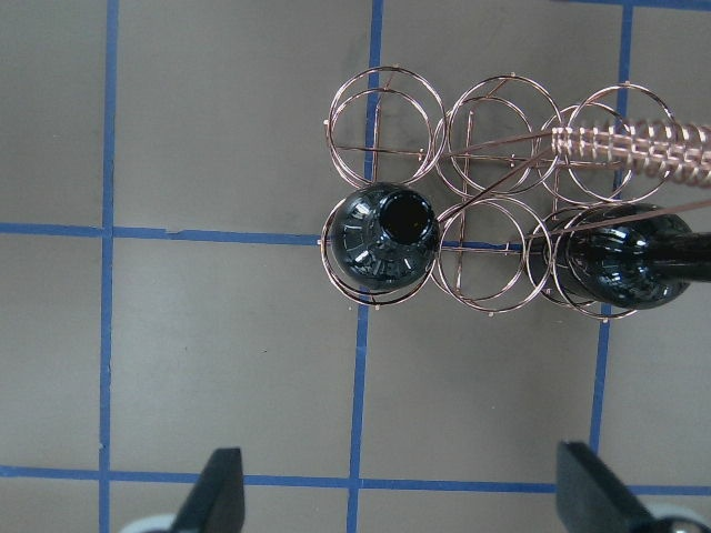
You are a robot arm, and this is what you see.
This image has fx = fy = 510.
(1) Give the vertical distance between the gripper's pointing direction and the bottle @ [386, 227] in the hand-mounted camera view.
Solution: up: 2.7 inches
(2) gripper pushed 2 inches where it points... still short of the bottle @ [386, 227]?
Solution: yes
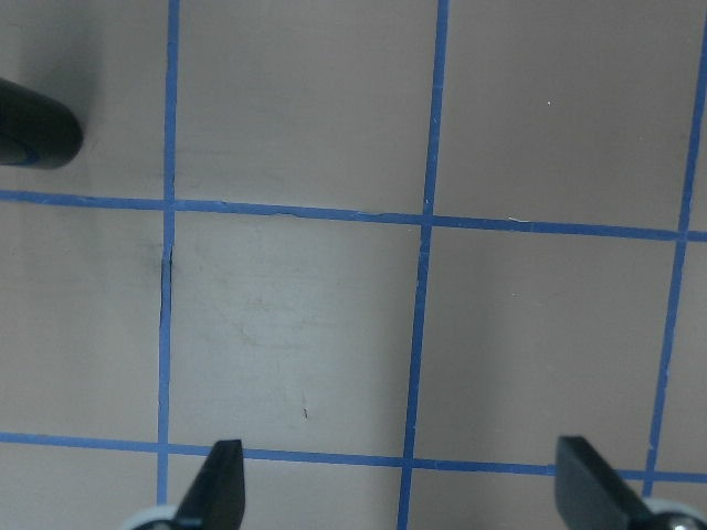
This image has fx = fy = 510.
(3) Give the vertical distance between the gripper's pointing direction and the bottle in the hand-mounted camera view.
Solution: up: 5.5 inches
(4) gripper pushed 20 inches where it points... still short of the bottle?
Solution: no
